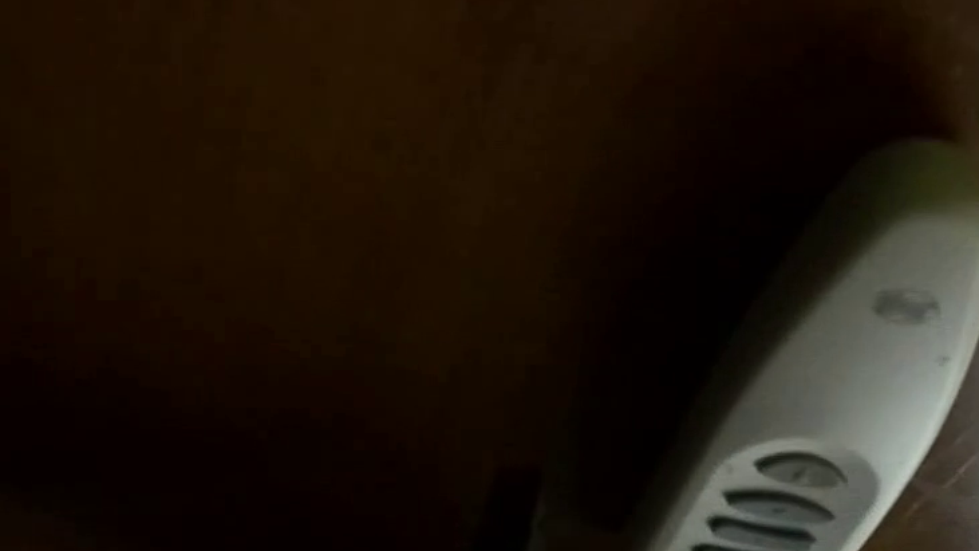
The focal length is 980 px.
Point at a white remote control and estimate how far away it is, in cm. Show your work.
Position in the image: (833, 385)
Opposite edges: (736, 338), (925, 453)
Size in pixels = √((925 − 736)² + (453 − 338)²) = 221 px
Real size ≈ 5.0 cm
Distance = focal length × real size / size in pixels = 980 × 5.0 / 221 = 22.2 cm
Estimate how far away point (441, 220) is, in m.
0.202
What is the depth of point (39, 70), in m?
0.181
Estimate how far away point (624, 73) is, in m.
0.179
